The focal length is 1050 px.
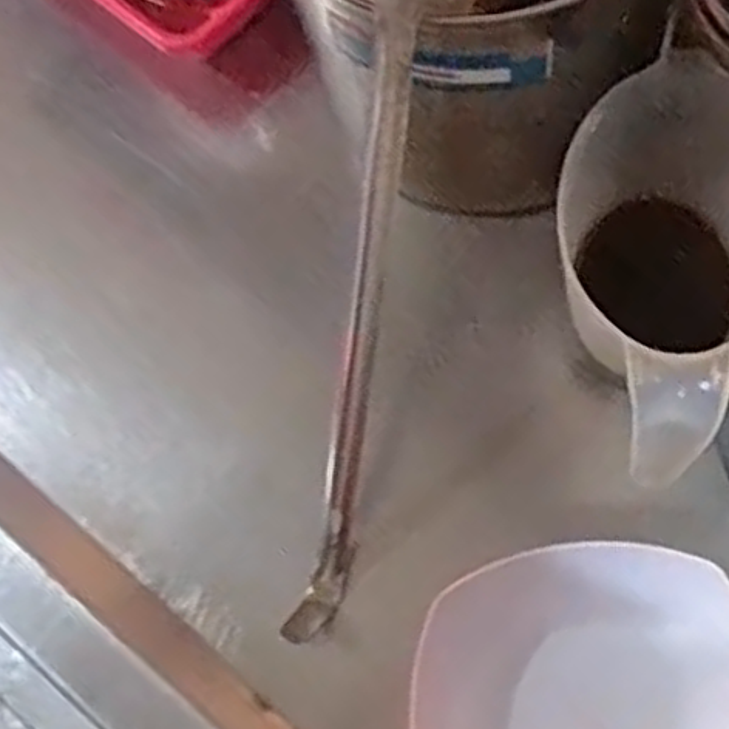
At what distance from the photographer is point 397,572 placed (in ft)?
1.90

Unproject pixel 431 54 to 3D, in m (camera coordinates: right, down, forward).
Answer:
(0.030, -0.132, 0.452)

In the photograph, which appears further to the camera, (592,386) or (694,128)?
(592,386)

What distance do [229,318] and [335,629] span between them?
0.21 meters

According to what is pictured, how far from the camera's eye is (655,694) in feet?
1.72

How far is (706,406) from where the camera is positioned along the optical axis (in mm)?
458

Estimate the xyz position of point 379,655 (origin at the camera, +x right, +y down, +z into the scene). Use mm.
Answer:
(9, 160, 572)

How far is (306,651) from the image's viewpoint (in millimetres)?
575

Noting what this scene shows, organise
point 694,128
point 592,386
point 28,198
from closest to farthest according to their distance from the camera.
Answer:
point 694,128, point 592,386, point 28,198

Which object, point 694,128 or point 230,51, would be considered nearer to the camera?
point 694,128

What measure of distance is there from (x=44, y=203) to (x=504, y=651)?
375 millimetres

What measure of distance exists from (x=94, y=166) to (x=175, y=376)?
0.436 feet

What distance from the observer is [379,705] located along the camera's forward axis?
56.7 centimetres

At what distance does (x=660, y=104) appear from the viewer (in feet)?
1.71

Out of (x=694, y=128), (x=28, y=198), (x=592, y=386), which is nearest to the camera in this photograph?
(x=694, y=128)

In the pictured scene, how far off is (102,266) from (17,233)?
52 mm

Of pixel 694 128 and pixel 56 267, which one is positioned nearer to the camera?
pixel 694 128

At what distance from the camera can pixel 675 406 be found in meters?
0.47

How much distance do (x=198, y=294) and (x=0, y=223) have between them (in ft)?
0.40

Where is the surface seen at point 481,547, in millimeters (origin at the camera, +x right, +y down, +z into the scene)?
(65, 102, 576)

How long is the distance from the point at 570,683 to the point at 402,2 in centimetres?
34.4

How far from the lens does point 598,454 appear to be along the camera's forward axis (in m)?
0.58

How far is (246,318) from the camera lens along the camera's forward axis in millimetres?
671
